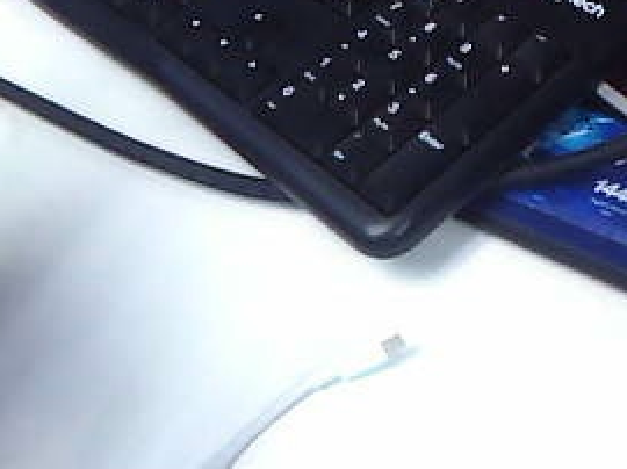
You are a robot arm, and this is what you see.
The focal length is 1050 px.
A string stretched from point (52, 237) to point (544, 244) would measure 7.5 in.
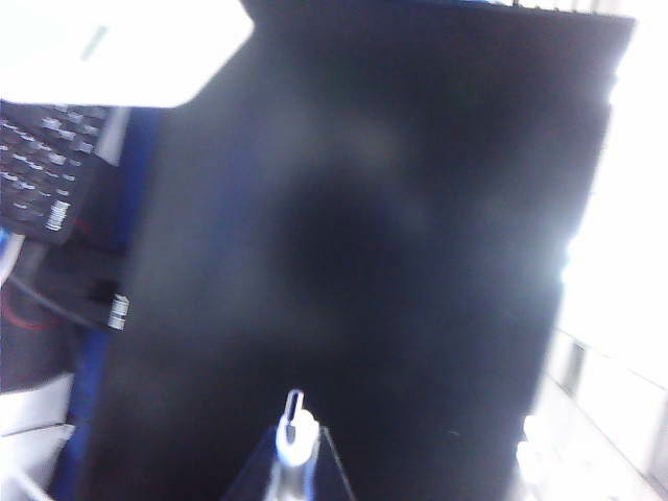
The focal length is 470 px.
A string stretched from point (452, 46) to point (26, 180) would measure 15.0 in.
